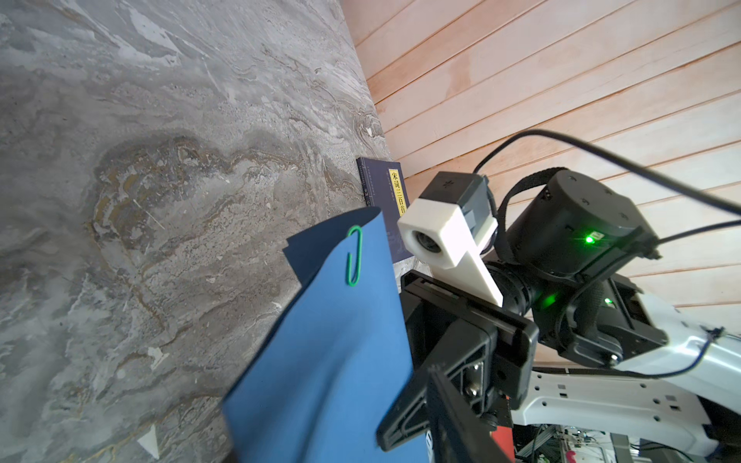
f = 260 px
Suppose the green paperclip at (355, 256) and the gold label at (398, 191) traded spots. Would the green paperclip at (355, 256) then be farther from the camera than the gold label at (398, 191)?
Yes.
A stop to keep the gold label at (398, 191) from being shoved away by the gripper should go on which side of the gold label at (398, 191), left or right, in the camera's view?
Right.
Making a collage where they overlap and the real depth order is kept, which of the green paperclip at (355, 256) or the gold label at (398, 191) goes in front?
The green paperclip.
